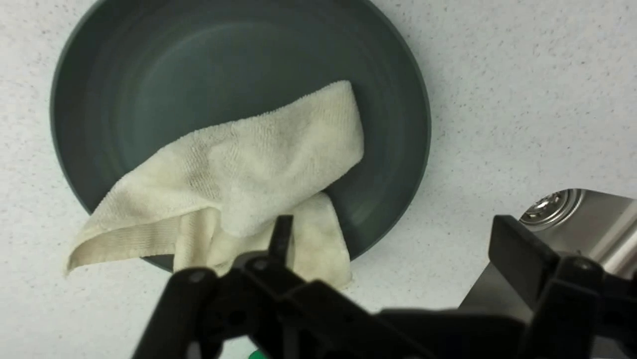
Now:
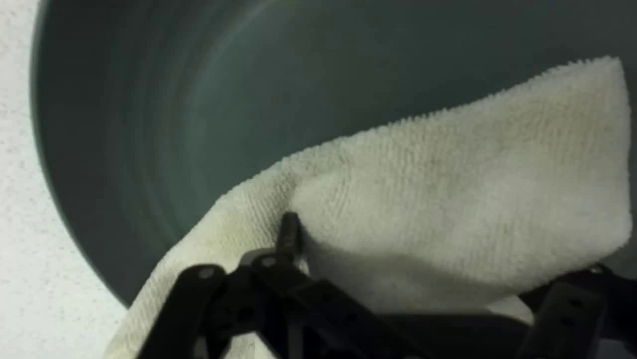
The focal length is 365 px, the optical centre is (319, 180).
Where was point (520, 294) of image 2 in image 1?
[321, 190]
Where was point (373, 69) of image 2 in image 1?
[247, 73]
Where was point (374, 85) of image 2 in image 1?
[248, 82]
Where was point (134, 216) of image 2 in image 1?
[93, 152]
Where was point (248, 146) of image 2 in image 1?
[174, 111]
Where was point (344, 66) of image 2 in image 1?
[232, 70]
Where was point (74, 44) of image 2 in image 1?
[84, 46]
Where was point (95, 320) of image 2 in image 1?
[40, 242]
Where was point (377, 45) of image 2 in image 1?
[249, 61]
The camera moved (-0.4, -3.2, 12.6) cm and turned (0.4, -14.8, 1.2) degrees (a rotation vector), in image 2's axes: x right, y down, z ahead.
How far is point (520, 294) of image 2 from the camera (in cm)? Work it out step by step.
In image 1: (321, 190)
Lens distortion: small
Without the rotation = (321, 190) rotated by (-0.4, 14.8, -1.2) degrees = (418, 192)
Parallax in x = 418 - 520 = -102 px
Pixels from centre = 418 - 319 = 99 px
Depth = (focal length * move right - pixels from centre * move ahead) / parallax = (365 * (-0.4) - 99 * 12.6) / (-102) = (-146 - 1247.4) / (-102) = -1393.4 / (-102) = 13.7 cm
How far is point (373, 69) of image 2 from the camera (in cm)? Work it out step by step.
In image 1: (247, 73)
Lens distortion: small
Without the rotation = (247, 73) rotated by (-0.4, 14.8, -1.2) degrees = (340, 78)
Parallax in x = 340 - 373 = -33 px
Pixels from centre = 340 - 319 = 21 px
Depth = (focal length * move right - pixels from centre * move ahead) / parallax = (365 * (-0.4) - 21 * 12.6) / (-33) = (-146 - 264.6) / (-33) = -410.6 / (-33) = 12.4 cm
